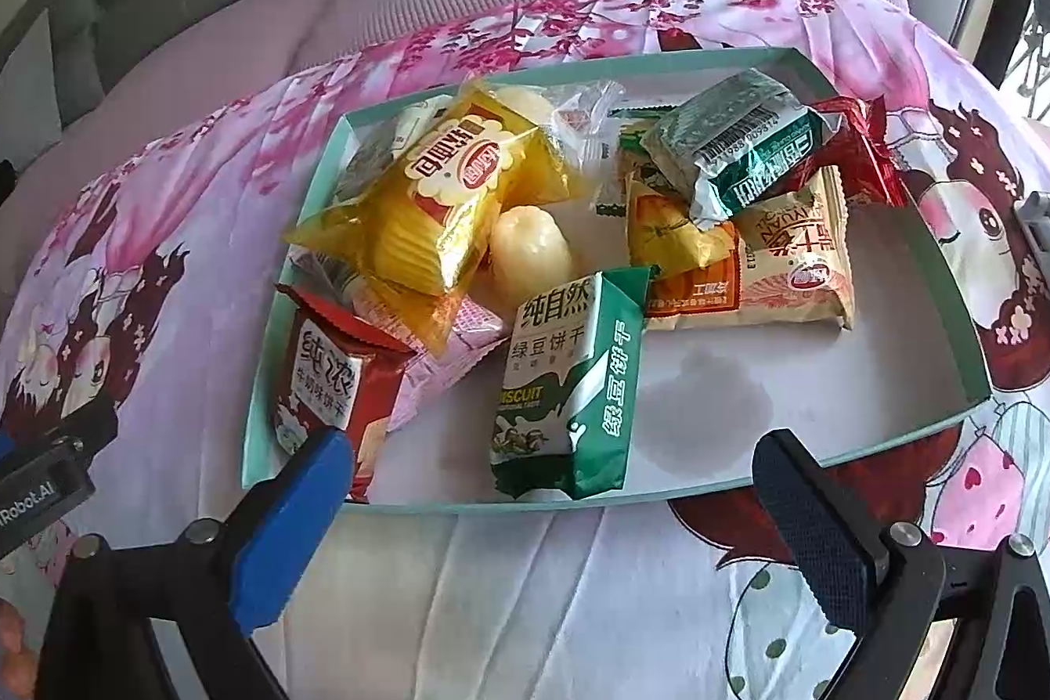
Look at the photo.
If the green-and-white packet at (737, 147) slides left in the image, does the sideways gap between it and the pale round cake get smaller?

Yes

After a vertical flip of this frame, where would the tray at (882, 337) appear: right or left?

Right

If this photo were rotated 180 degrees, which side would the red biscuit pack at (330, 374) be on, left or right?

Right

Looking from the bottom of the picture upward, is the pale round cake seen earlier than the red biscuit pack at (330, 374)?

No

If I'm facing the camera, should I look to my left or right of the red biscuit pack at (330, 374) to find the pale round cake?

Left

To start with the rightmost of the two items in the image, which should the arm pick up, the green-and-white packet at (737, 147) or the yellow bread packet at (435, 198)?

The green-and-white packet

